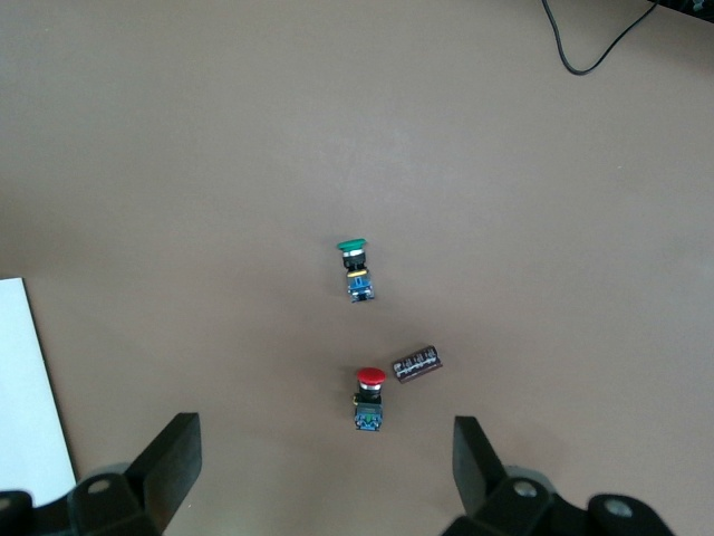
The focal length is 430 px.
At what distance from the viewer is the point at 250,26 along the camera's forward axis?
1.806 ft

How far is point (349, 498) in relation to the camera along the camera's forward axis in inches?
24.27

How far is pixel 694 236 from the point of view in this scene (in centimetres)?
56.0

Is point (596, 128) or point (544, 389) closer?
point (596, 128)

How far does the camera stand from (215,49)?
55.5 centimetres

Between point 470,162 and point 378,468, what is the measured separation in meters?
0.44

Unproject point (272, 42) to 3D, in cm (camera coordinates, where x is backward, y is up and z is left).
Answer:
(-55.2, 29.2, 11.2)

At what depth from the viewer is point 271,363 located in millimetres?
600

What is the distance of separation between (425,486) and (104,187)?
0.61 metres

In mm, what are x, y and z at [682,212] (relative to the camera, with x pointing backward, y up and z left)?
(-557, 74, -420)

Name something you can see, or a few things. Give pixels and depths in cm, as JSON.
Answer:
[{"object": "small black block", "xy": [418, 362], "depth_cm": 56.6}, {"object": "green button", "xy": [355, 269], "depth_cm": 55.0}, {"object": "red button", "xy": [368, 395], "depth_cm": 57.0}]

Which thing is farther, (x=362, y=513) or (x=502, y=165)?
(x=362, y=513)

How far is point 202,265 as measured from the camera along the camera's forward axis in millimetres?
588

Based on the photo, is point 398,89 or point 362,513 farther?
point 362,513

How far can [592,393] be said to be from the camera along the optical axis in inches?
23.15

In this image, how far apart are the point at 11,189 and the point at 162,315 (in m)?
0.27

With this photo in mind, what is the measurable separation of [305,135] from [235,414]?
0.40 metres

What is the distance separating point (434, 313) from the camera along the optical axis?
583mm
